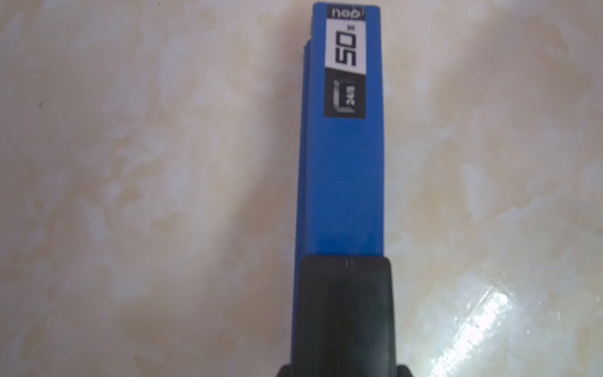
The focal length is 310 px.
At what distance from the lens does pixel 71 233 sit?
0.136 meters

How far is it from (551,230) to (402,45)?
0.101 metres

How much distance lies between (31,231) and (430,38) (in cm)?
18.0

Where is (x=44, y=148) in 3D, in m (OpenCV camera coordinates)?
(-0.100, -0.014, 0.140)

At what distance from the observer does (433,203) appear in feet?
0.416

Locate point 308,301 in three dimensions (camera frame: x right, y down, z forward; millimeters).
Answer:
(2, 26, 75)

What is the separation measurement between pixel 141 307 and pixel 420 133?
133 mm

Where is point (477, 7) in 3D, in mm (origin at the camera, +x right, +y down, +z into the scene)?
(80, -76, 133)

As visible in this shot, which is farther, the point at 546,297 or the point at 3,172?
the point at 3,172

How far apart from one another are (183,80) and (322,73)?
69mm

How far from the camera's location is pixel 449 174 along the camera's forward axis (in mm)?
127

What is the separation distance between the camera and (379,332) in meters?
0.071

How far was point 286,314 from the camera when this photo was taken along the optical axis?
12.7 centimetres

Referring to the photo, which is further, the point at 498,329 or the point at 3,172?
the point at 3,172

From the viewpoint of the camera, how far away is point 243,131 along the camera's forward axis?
0.135 m

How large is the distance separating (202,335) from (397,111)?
118 mm

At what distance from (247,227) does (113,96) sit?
0.073m

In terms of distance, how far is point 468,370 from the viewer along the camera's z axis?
0.391 feet

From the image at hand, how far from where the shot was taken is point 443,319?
4.80 inches

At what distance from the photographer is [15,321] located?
0.440 ft
